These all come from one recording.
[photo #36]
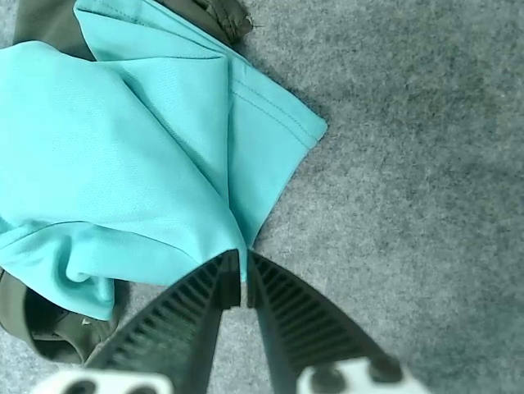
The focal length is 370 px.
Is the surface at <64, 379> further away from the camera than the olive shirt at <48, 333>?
No.

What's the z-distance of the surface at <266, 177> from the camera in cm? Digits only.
19.2

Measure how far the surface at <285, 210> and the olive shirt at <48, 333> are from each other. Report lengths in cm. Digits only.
13.9

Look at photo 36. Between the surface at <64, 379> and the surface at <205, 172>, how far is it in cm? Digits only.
11.3

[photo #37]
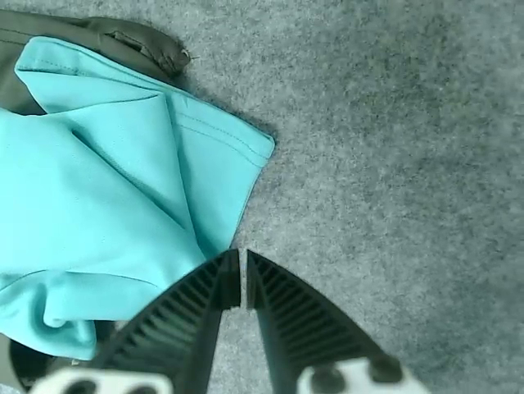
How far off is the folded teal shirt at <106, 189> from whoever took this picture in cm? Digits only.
17.0

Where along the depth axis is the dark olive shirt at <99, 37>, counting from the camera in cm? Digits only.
17.6

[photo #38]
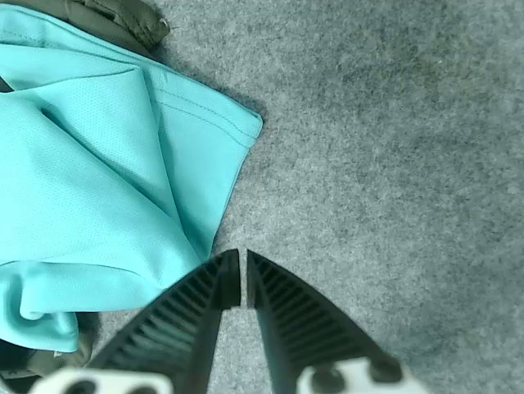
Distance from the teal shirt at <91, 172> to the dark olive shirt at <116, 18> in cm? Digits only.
6.7

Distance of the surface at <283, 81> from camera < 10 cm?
No.

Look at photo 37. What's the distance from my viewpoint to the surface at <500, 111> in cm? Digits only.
17.6

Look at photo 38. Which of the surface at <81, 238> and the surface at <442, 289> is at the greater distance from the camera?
surface at <442, 289>

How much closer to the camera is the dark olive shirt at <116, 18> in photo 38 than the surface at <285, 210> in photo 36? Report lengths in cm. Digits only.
3.8

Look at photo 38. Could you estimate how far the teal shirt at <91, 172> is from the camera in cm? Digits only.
15.8

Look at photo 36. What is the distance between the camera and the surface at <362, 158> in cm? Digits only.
19.0

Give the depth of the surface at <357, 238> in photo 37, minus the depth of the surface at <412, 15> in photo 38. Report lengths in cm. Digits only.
3.7

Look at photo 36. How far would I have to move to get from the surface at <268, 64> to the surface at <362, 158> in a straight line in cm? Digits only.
6.7

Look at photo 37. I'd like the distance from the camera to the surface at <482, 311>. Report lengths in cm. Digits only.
19.8

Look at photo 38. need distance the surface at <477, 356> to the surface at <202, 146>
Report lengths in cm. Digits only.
18.4

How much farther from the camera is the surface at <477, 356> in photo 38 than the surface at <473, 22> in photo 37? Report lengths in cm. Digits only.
3.1

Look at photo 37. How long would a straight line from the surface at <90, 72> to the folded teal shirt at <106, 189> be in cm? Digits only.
5.6

